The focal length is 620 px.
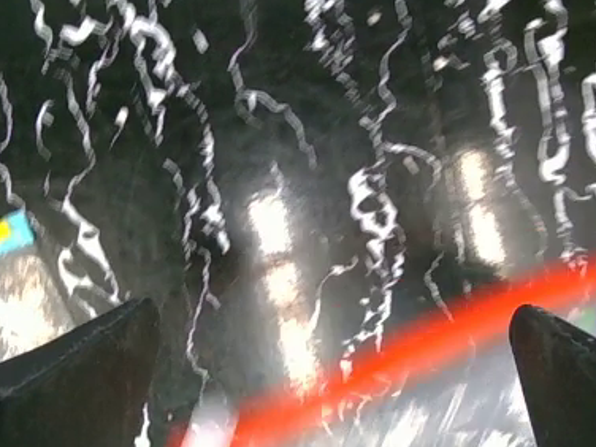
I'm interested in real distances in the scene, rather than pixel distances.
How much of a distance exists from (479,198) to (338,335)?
0.403 feet

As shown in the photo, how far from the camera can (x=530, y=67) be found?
1.271 ft

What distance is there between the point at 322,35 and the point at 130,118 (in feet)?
0.386

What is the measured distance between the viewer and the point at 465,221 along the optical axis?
381 millimetres

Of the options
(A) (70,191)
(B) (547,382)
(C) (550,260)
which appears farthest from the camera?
(C) (550,260)

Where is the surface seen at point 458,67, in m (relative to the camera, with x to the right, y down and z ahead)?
(0.100, -0.096, 0.377)

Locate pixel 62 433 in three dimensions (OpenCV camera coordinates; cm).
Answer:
(-3.8, 3.4, 10.3)

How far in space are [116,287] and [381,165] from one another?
166 millimetres

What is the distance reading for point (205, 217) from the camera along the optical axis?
1.145 feet

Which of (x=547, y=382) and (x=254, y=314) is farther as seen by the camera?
(x=254, y=314)

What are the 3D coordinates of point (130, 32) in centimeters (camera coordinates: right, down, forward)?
(-8.9, -10.2, 33.8)

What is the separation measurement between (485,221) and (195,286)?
0.183 metres

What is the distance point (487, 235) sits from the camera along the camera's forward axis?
38.5 cm

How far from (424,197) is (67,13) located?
222 millimetres

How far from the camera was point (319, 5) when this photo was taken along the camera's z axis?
359mm

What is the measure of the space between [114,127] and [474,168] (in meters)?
0.213

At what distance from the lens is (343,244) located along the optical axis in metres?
0.366

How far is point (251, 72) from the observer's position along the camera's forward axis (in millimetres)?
352

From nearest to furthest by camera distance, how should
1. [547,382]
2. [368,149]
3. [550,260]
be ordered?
[547,382] < [368,149] < [550,260]

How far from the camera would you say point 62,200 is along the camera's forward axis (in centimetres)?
33.4

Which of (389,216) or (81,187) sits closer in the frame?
(81,187)

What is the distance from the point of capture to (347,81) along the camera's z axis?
36.3 cm
